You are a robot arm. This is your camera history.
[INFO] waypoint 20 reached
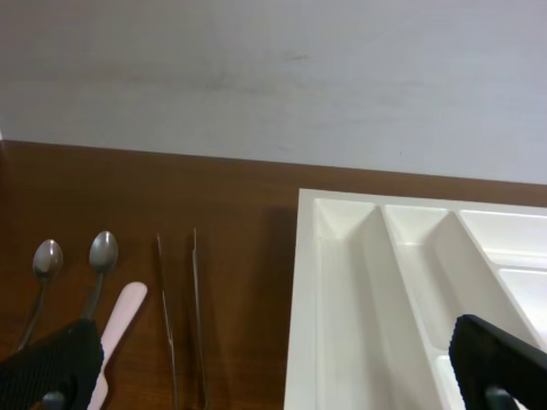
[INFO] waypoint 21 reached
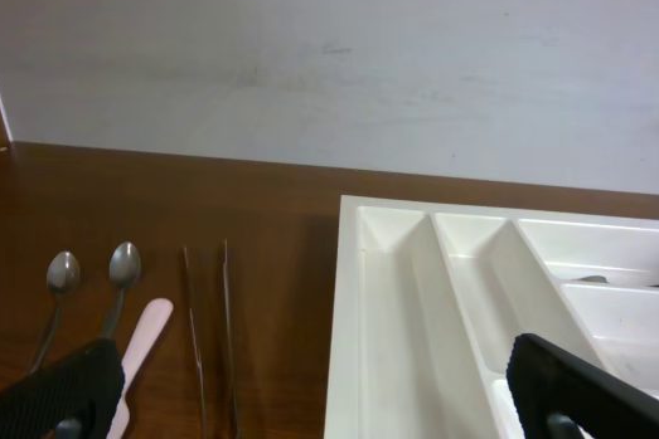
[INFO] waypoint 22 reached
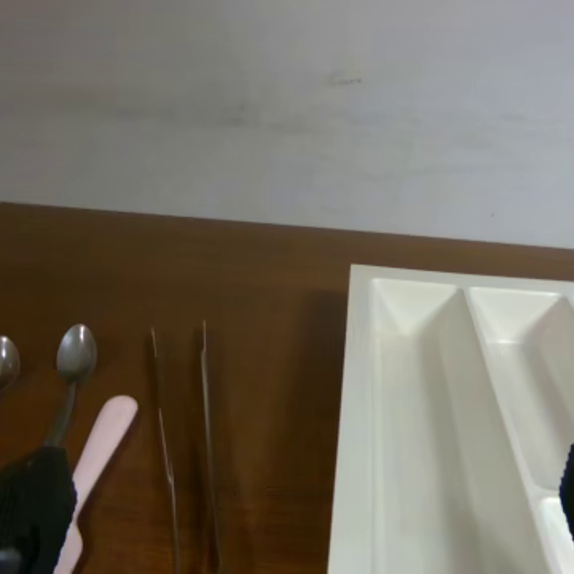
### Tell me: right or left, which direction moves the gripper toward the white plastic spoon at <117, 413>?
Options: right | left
left

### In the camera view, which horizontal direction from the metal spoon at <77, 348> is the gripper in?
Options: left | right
right

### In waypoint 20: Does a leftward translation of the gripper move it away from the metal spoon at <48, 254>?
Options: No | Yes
No

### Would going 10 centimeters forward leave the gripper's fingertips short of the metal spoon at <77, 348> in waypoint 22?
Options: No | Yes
Yes

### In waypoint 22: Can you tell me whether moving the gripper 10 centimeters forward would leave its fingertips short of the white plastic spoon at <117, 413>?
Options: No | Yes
Yes

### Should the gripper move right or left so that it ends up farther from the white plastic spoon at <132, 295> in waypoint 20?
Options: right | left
right

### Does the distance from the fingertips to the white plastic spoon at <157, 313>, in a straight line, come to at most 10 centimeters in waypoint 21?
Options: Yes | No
No

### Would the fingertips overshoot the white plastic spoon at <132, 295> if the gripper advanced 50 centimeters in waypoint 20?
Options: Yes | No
Yes

